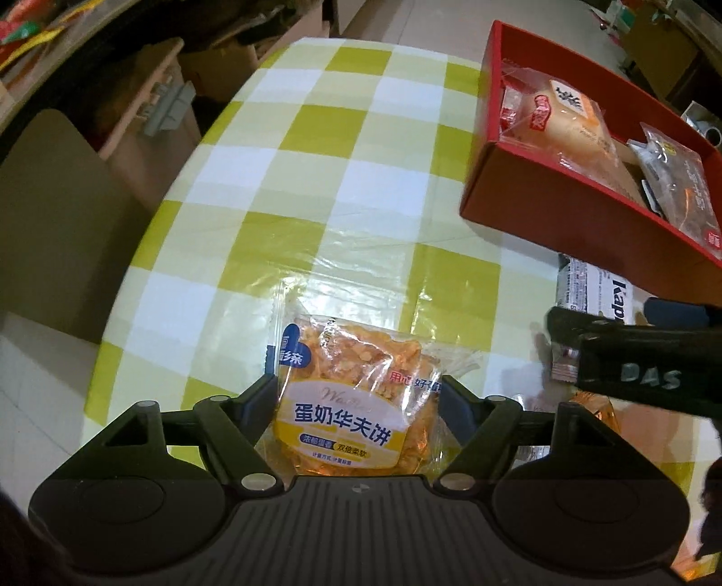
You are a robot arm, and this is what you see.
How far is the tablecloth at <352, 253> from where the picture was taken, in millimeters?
about 198 mm
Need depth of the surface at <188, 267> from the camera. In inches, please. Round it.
about 8 in
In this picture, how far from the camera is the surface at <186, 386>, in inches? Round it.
about 7 in
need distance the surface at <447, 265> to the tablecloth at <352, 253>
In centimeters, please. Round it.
about 6 cm
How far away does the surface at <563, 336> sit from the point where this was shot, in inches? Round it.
about 6 in
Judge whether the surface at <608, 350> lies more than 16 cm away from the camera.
no
